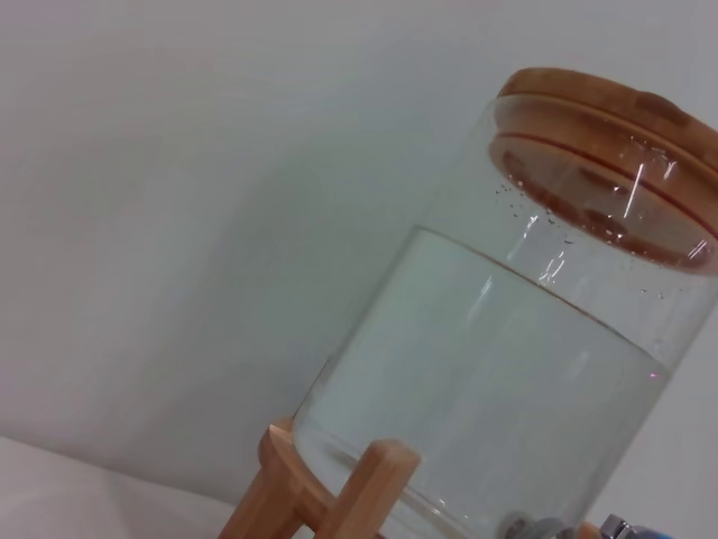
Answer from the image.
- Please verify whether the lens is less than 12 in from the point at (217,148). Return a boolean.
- false
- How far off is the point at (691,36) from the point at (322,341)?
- Somewhere around 14.8 in.
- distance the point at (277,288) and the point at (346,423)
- Close to 6.7 in.
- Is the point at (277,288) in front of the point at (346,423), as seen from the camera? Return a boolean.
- false
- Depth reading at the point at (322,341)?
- That's 19.7 in.
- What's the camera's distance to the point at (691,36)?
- The depth is 21.3 in.
